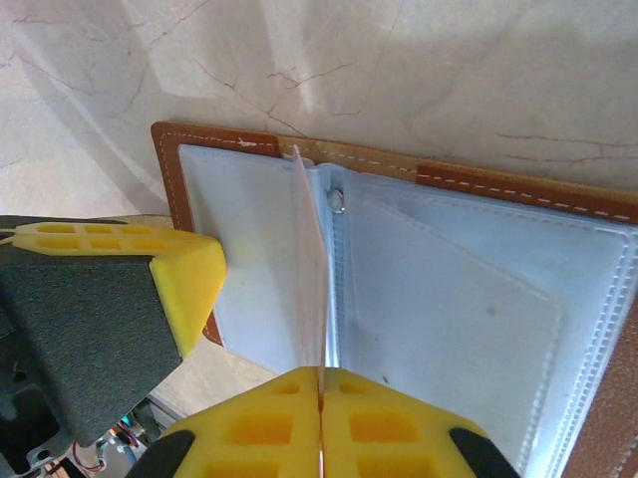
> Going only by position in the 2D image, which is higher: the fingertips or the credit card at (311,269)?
the credit card at (311,269)
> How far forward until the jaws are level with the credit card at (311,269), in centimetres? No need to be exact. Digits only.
3
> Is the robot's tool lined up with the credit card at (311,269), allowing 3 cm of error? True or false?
true
